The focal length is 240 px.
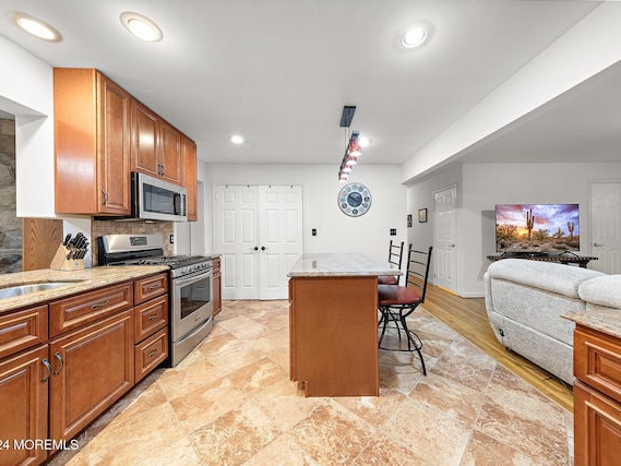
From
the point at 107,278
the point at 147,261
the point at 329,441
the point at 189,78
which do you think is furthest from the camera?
the point at 147,261

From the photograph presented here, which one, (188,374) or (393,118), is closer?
(188,374)

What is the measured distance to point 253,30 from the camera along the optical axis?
1473mm

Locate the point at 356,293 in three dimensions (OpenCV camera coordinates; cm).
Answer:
(34, 43, 174)

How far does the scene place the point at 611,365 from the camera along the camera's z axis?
0.78 meters

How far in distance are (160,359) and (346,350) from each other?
1592 mm

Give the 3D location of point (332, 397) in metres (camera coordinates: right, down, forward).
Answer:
(0.16, 1.19, 1.75)

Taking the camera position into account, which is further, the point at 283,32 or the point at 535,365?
the point at 535,365

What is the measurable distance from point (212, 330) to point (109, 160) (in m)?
2.07

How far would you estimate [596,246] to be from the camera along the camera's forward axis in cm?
429

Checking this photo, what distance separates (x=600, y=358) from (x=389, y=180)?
154 inches

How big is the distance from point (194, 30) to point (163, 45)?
11.6 inches

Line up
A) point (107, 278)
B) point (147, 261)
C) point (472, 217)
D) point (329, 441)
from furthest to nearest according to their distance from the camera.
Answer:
point (472, 217)
point (147, 261)
point (107, 278)
point (329, 441)

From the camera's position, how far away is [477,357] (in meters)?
2.20

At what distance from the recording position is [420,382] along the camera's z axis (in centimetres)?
188

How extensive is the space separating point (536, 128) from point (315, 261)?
10.1 ft

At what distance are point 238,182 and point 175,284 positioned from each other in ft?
8.34

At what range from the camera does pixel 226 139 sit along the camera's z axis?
3244mm

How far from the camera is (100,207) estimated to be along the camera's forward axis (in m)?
1.93

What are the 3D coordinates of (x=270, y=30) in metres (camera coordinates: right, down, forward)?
(-0.24, -1.22, 1.47)

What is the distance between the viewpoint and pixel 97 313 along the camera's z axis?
1.53 m

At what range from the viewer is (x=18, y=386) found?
1.14 m

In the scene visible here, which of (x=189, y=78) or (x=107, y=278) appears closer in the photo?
(x=107, y=278)
